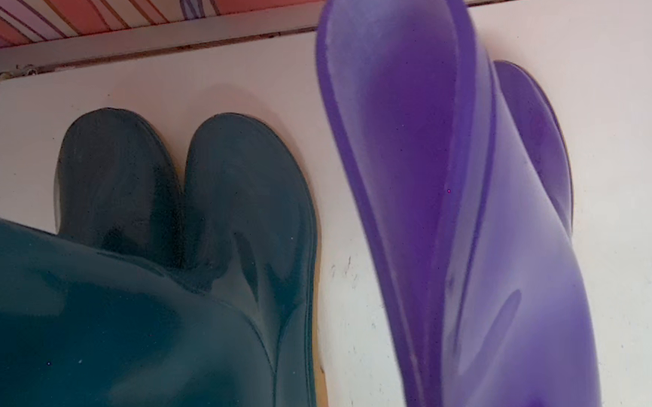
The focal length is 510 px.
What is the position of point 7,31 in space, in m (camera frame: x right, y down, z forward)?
(-0.256, -0.136, 0.475)

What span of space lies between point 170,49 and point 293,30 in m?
0.10

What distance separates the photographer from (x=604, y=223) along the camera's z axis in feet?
1.04

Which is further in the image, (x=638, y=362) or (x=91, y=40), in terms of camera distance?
(x=91, y=40)

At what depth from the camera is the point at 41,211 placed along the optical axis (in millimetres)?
434

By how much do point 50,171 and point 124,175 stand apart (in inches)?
4.18

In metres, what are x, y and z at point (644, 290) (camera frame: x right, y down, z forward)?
(0.212, 0.055, 0.304)

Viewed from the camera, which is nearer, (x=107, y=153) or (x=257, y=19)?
(x=107, y=153)

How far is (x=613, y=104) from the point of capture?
330 mm

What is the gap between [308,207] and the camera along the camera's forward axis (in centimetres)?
35.8

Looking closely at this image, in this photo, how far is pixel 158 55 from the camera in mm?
448

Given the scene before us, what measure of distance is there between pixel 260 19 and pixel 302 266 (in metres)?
0.21

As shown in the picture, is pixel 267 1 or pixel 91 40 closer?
pixel 267 1

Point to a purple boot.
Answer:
[454,195]

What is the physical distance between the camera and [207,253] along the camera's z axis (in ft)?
1.03

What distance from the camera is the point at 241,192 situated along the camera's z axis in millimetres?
339

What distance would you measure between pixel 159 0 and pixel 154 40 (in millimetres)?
36

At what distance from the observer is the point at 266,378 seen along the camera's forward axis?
27.6 centimetres
